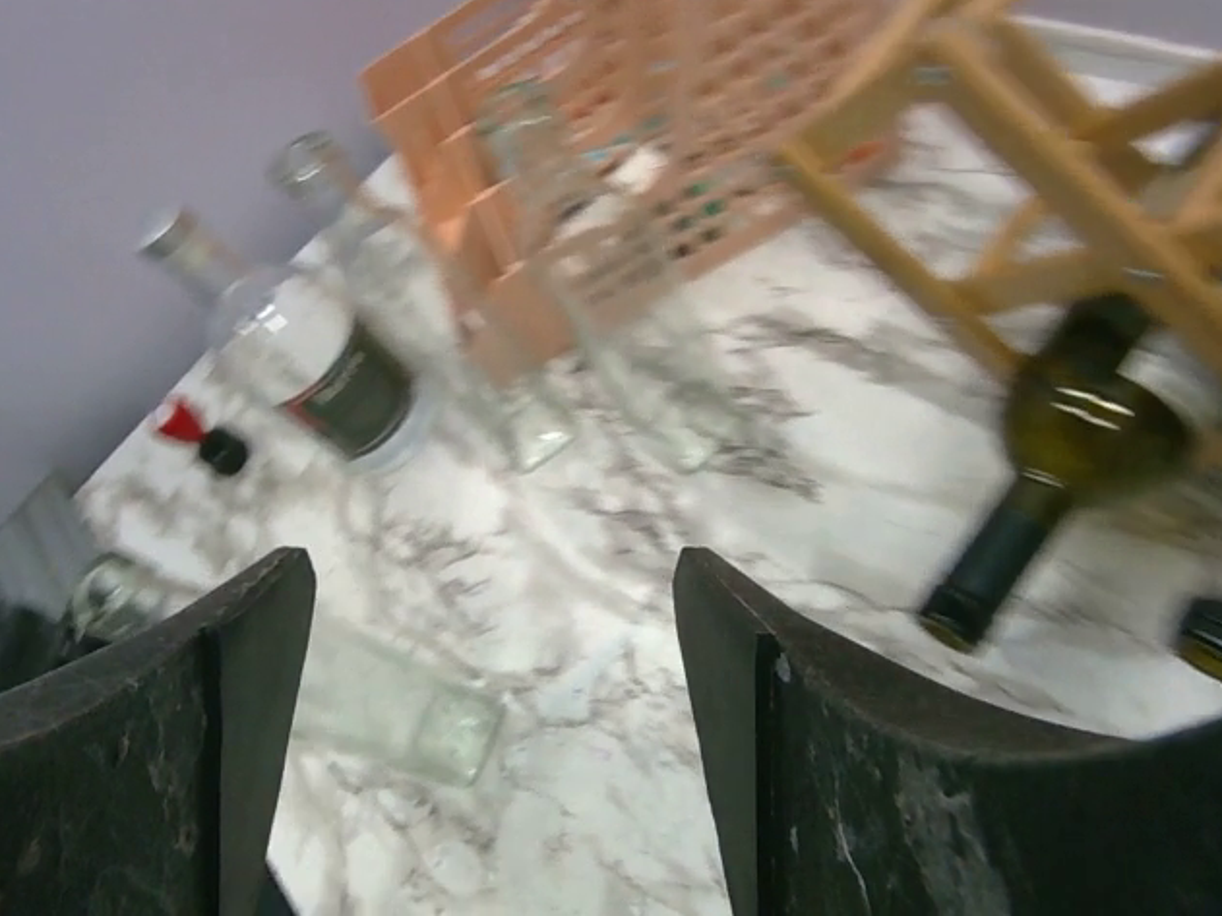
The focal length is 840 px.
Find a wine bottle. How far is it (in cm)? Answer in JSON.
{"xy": [297, 353], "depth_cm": 51.6}
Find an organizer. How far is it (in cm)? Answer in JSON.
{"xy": [684, 68], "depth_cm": 45.4}
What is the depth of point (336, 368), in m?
0.53
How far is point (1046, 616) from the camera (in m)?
0.39
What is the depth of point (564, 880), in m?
0.43
